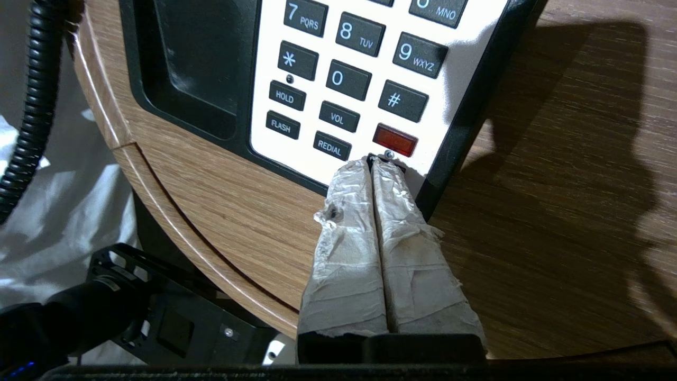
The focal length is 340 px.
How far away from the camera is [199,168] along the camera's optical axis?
7.62 inches

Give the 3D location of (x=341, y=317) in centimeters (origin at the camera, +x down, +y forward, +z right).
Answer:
(2.6, 7.0, 0.1)

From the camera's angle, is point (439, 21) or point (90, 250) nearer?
point (439, 21)

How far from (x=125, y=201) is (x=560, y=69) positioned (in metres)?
0.720

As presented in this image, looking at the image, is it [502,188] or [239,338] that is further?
[239,338]

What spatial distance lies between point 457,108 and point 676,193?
0.278 ft

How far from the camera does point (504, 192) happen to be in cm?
13.8

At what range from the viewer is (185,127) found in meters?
0.152

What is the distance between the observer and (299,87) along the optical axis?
12.0 cm

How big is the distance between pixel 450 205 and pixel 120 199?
2.218 ft

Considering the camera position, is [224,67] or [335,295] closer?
[335,295]

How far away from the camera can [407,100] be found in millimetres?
107

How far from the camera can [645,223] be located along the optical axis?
0.402 ft

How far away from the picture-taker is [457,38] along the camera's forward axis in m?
0.095

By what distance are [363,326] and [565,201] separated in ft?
0.348

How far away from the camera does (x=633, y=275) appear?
13.0cm

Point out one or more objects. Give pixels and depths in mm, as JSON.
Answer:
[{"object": "red key", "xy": [394, 139], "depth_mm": 115}]

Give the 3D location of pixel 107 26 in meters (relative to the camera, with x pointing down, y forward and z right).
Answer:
(-0.089, 0.182, -0.124)
